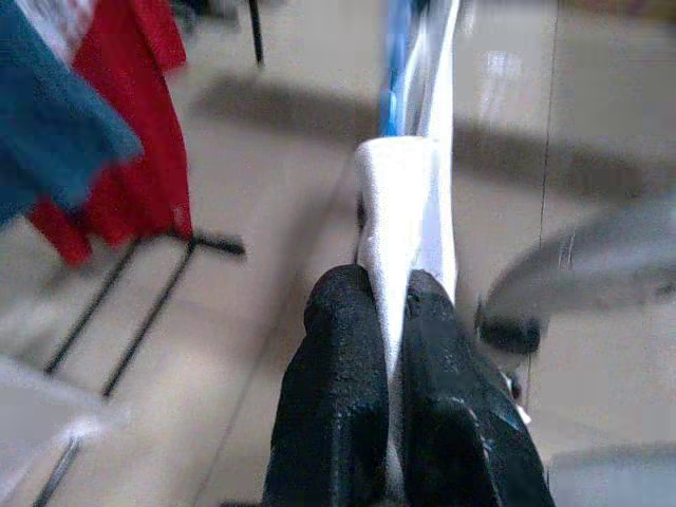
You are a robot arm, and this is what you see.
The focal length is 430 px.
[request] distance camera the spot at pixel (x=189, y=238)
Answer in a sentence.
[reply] The picture puts the spot at pixel (x=189, y=238) at a depth of 109.3 cm.
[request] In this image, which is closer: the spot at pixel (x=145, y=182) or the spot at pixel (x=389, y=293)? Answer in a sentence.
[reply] Looking at the spot at pixel (x=145, y=182) and the spot at pixel (x=389, y=293), the camera sits closer to the spot at pixel (x=389, y=293).
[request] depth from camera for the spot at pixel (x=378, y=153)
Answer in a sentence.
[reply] The camera sees the spot at pixel (x=378, y=153) at a depth of 9.5 cm.
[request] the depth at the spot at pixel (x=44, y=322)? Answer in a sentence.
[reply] The distance from the camera to the spot at pixel (x=44, y=322) is 96.8 cm.
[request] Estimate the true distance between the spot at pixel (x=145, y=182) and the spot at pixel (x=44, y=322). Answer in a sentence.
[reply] Measured point to point, the spot at pixel (x=145, y=182) and the spot at pixel (x=44, y=322) are 40.7 cm apart.
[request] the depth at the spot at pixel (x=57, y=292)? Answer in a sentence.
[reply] In camera coordinates, the spot at pixel (x=57, y=292) has a depth of 100.9 cm.
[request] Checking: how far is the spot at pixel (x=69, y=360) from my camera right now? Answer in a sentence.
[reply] The range from the camera to the spot at pixel (x=69, y=360) is 92.6 cm.
